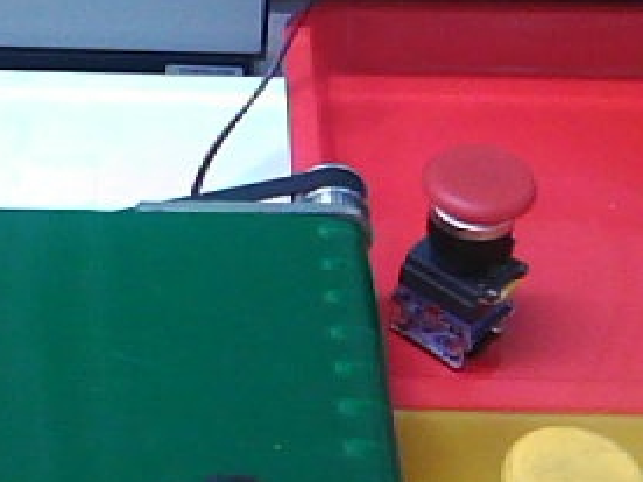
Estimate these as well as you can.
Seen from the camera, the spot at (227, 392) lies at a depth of 32.6 cm.
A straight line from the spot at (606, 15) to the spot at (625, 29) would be 1.3 cm long.
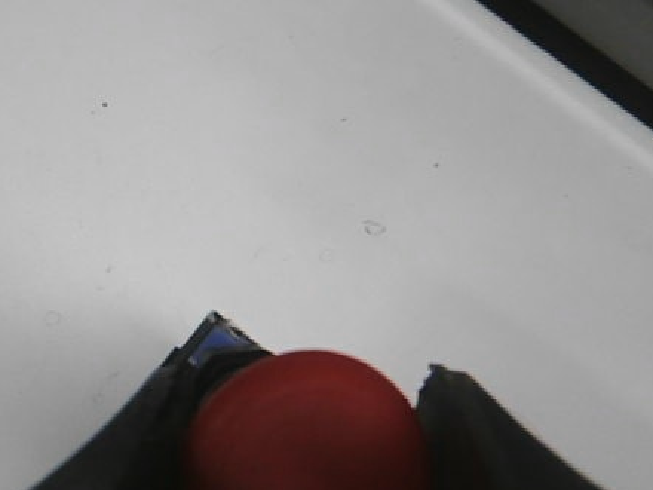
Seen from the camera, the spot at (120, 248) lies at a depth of 26.7 cm.
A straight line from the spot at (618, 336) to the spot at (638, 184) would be 7.1 cm long.
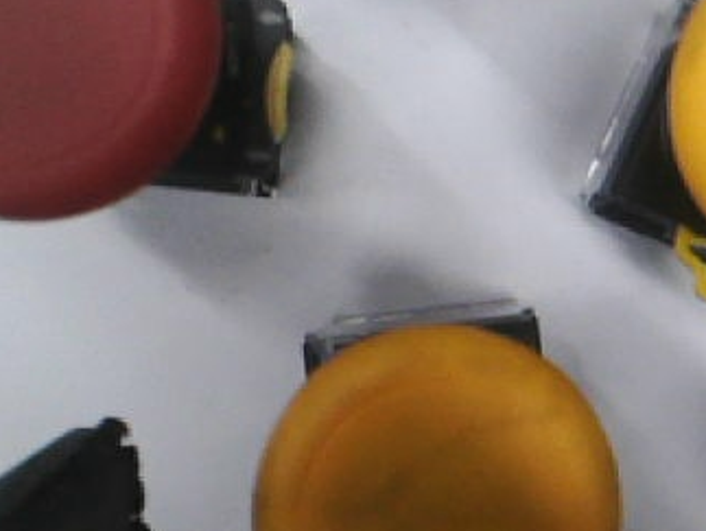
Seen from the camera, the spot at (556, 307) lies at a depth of 18.4 cm.
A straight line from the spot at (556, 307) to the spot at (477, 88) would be 4.0 cm long.
